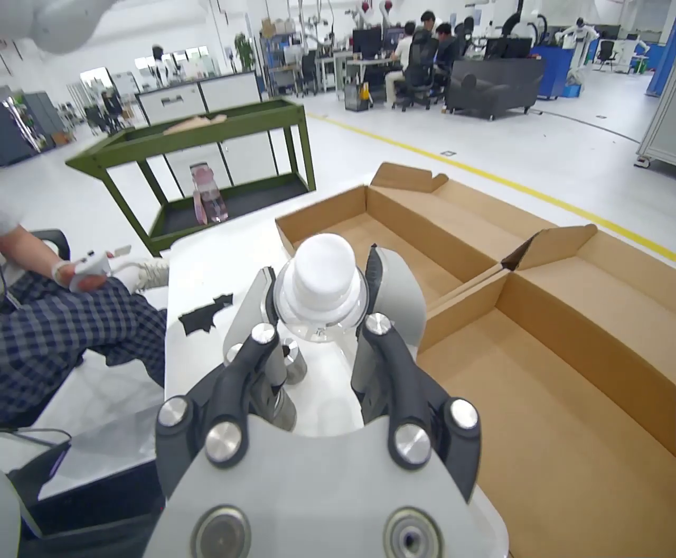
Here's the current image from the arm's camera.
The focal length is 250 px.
(1) How far is the spot at (381, 40) from me, looking through this camera? A rough figure will do. Write numbers in words.
Solution: four hundred eight centimetres
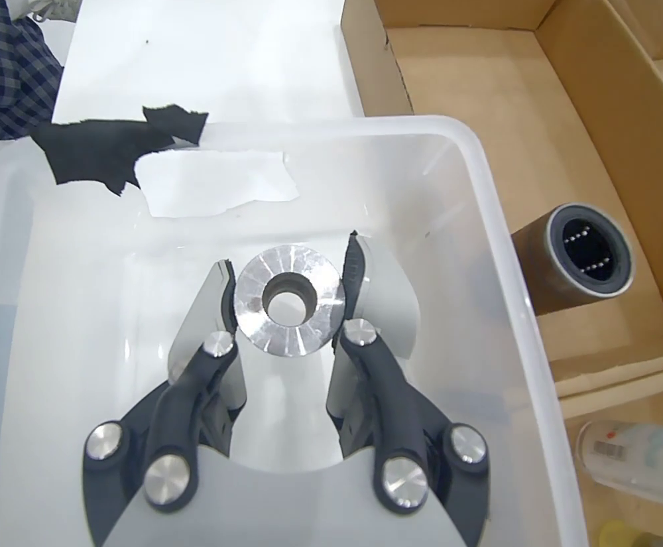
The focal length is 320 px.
(2) How far is the cardboard box located at (484, 78) from me, looking through this camera? A rough figure will do. Write numbers in words.
Solution: twenty-eight centimetres
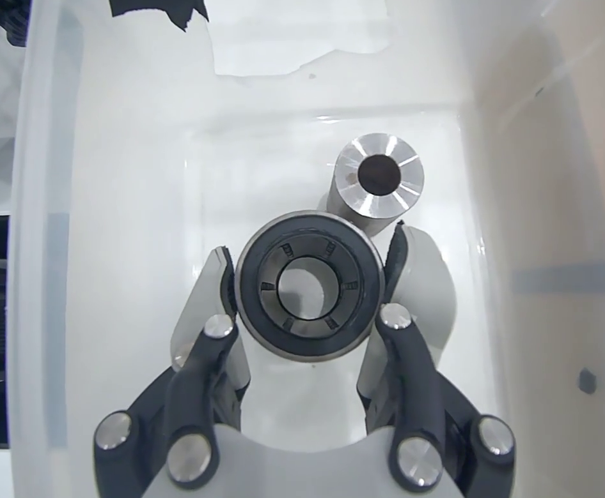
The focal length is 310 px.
(3) How far is the silver sleeve located at (378, 183) from me, looking through this camera? A rough figure will do. Write numbers in words.
Solution: thirteen centimetres
